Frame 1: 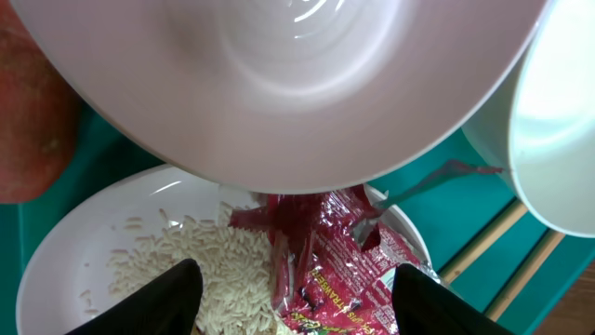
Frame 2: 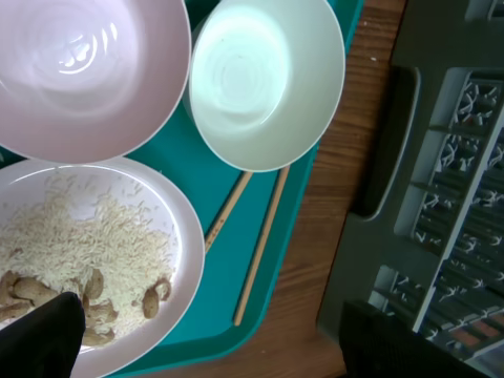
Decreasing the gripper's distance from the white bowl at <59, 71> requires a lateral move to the left.
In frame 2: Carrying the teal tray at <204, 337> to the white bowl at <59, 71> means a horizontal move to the left in the frame.
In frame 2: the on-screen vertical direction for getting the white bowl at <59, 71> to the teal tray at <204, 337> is down
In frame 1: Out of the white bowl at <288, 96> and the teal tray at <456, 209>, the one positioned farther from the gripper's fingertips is the teal tray.
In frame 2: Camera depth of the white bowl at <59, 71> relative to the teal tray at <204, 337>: closer.
